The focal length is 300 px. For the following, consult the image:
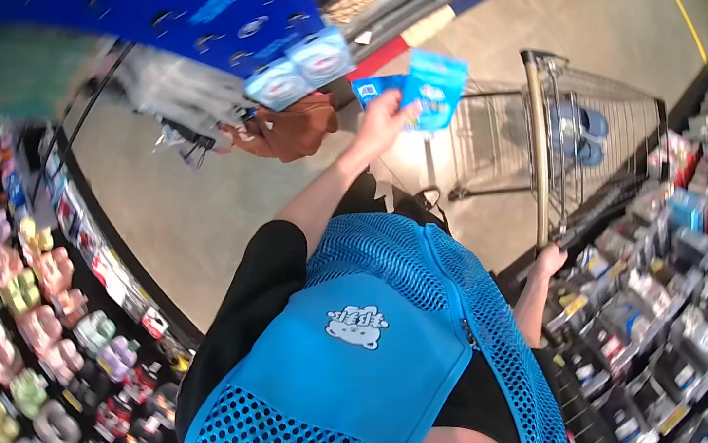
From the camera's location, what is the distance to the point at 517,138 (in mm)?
1321

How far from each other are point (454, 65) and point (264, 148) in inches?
24.30

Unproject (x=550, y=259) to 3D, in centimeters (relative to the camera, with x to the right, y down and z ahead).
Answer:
(40.9, 8.0, 52.5)

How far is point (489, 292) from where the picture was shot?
1.121 feet

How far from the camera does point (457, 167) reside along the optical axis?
4.597 ft

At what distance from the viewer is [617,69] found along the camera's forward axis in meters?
1.160

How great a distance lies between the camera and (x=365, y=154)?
442 millimetres

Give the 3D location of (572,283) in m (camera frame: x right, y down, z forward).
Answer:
(1.035, 0.298, 1.128)

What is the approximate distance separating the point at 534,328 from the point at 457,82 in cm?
44.4

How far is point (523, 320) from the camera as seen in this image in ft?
1.544

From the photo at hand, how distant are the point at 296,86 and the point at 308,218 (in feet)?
0.822

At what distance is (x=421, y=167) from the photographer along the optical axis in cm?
142.9

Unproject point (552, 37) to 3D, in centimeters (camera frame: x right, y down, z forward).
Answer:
(103.4, -100.3, 111.2)

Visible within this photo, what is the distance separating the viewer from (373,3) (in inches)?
21.06

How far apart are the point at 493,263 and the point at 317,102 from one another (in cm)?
126.8

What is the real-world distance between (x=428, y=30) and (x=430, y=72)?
2.868 feet

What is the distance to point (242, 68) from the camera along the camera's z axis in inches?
14.06

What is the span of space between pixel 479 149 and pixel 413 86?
43.83 inches
